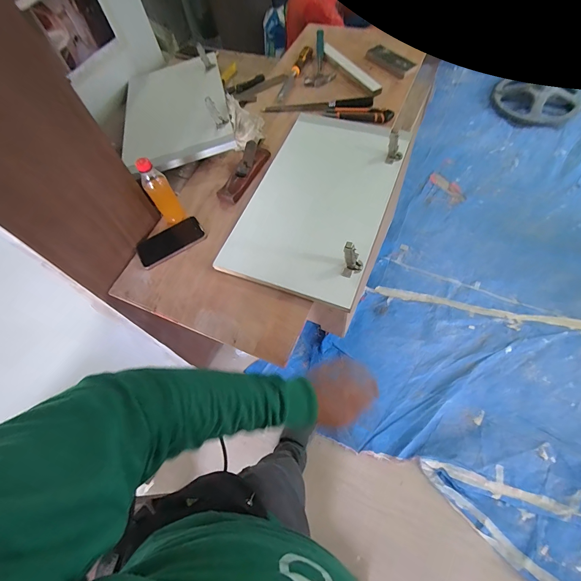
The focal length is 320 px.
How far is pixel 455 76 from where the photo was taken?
2.18m

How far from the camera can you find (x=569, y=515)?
1054mm

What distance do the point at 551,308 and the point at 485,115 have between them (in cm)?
131.8

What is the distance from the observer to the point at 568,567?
1013 mm

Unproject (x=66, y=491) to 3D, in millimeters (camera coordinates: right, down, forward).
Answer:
(-137, 123, 197)

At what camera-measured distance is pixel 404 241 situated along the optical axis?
1.62 metres

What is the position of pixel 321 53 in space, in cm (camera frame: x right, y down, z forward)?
(10.5, -78.7, 107.3)

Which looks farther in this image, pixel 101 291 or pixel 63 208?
pixel 101 291

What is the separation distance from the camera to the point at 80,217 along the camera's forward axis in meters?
0.65

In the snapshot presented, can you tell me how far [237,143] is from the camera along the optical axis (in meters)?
0.91

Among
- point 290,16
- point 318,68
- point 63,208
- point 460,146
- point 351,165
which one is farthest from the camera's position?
point 460,146

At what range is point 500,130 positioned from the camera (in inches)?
76.26

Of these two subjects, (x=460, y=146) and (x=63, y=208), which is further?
(x=460, y=146)

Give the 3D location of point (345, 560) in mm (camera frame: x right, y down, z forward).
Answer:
(182, 899, 1072)

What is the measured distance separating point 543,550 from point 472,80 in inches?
98.84

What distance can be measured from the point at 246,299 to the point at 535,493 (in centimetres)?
118.8

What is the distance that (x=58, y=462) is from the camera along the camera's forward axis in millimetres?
212

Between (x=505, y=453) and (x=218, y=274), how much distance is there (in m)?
1.18

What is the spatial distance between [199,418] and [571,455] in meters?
1.39

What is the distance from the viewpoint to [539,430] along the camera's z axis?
1178 millimetres

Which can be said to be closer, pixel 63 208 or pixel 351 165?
pixel 63 208

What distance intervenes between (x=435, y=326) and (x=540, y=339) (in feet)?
1.36

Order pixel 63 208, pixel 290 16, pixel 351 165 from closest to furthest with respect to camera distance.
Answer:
pixel 63 208 → pixel 351 165 → pixel 290 16
